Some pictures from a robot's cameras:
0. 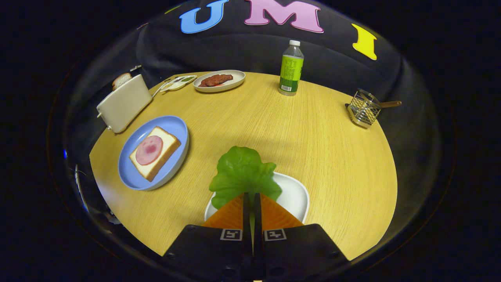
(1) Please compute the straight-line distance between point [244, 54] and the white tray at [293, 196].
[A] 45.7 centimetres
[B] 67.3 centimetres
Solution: B
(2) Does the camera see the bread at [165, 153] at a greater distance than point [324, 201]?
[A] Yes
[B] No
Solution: A
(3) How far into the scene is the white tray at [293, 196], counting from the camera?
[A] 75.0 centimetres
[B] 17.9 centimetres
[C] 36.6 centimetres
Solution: B
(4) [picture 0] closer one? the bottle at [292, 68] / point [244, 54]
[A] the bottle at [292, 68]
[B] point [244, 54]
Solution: A
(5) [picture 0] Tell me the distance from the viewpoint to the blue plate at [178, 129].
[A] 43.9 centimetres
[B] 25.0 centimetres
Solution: B
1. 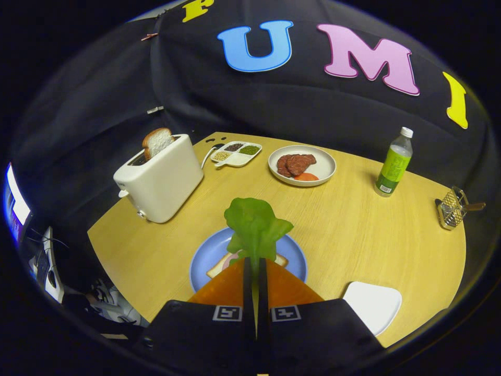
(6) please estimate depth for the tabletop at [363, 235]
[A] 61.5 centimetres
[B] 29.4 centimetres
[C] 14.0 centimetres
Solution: B
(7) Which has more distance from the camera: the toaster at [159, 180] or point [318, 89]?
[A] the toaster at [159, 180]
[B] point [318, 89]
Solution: B
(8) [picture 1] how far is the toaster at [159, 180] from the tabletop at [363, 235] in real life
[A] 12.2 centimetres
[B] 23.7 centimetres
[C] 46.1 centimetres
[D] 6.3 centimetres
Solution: C
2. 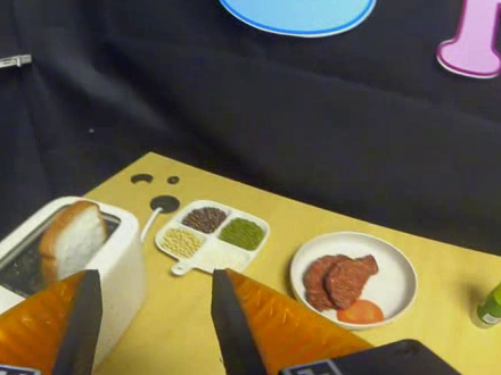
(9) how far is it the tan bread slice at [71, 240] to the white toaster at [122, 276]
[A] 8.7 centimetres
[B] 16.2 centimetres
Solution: A
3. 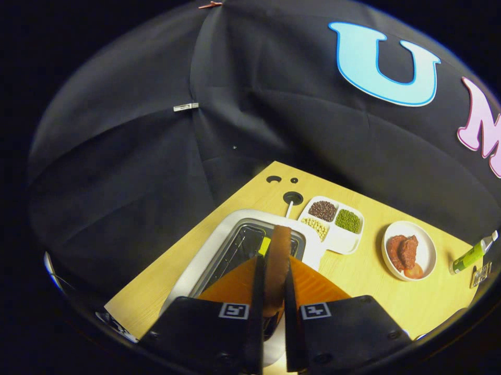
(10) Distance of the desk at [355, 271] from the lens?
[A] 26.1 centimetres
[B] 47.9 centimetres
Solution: A
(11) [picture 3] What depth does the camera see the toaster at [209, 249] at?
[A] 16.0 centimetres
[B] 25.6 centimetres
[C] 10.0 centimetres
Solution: A
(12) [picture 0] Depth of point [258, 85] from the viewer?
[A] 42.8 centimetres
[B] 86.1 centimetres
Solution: A
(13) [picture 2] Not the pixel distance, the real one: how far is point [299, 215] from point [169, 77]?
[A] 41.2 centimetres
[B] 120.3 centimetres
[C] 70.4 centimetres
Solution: A
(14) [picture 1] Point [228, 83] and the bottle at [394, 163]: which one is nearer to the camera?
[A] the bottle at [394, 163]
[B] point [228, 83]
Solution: A
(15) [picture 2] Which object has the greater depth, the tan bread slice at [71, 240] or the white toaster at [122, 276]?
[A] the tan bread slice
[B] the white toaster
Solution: B
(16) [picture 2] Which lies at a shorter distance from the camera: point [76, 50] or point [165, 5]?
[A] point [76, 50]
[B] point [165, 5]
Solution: B
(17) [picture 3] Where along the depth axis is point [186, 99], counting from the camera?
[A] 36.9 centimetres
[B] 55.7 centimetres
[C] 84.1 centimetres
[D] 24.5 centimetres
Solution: B
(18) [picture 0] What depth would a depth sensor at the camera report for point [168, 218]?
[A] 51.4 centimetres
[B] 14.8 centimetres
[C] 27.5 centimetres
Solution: B
